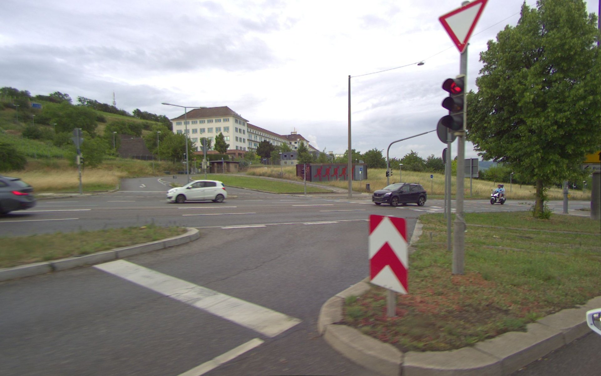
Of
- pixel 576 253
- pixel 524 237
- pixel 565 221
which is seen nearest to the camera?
pixel 576 253

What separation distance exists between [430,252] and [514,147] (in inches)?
418

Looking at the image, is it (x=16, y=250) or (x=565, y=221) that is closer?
(x=16, y=250)

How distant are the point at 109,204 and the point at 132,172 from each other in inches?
1793

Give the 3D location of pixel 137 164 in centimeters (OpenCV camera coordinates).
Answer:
(-3218, -489, 5996)

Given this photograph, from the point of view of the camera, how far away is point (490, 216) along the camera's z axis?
12.5 metres

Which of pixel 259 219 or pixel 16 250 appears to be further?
pixel 259 219

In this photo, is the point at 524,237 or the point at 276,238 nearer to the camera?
the point at 276,238

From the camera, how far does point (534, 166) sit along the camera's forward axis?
41.7 feet

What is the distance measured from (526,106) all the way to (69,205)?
808 inches

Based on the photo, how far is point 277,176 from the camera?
49648 millimetres

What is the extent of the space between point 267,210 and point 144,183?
85.8 feet

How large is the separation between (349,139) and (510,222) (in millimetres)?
21279

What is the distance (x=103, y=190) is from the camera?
24.5 meters

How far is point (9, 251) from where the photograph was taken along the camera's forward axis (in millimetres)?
5464

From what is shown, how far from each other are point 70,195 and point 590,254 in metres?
25.7

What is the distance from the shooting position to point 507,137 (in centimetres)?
1427

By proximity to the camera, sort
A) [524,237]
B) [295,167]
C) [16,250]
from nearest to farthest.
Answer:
1. [16,250]
2. [524,237]
3. [295,167]

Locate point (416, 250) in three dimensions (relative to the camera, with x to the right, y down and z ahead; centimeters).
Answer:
(232, 119, 630)

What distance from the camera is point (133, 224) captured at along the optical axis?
8.32 m

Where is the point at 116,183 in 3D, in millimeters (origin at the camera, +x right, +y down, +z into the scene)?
(-19095, -658, 31552)

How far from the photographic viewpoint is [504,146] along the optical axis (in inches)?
559

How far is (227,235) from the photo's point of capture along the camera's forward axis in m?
7.96
